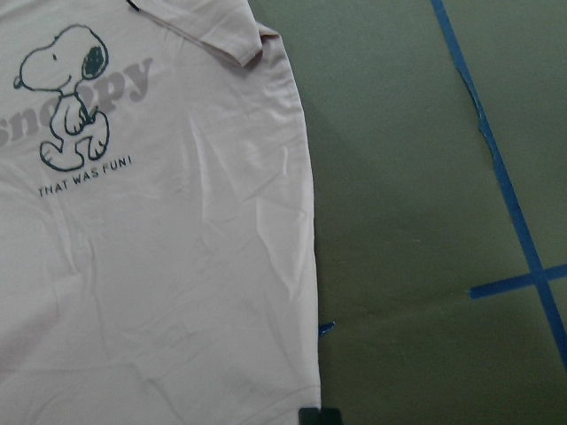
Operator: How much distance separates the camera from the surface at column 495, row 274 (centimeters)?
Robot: It's 35.1 cm away.
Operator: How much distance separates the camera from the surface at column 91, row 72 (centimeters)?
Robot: It's 43.6 cm away.
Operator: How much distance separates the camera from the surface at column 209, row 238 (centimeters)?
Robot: It's 37.2 cm away.
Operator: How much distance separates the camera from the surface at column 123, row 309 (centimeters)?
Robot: It's 37.2 cm away.
